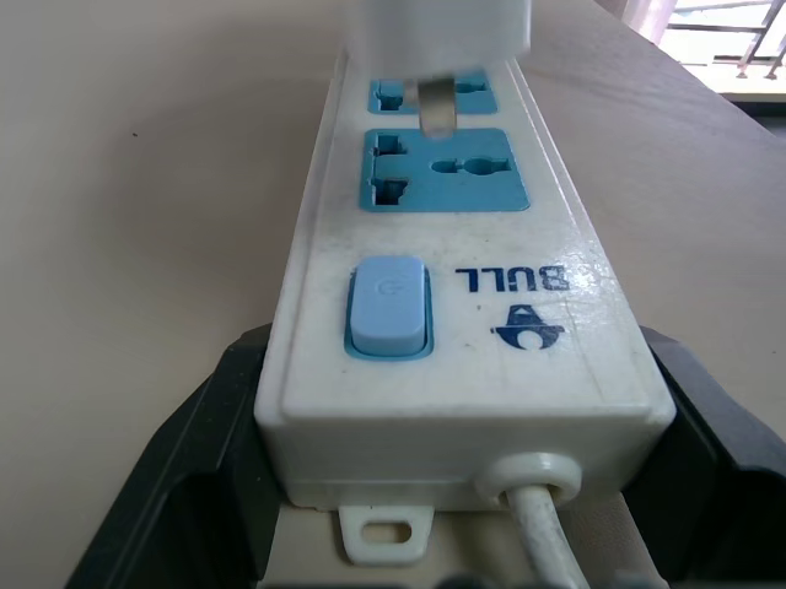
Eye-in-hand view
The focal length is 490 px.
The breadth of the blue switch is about 11 mm.
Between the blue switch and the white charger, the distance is 39 mm.
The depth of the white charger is 63 mm.
